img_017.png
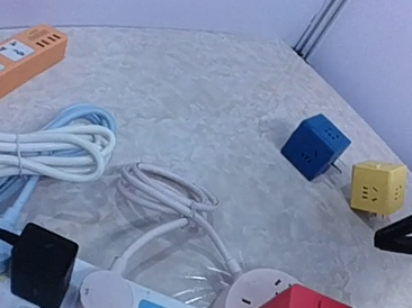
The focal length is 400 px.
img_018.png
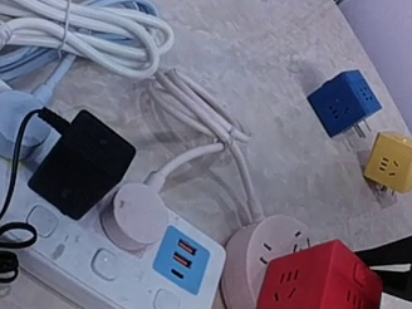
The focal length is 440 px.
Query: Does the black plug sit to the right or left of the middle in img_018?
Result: left
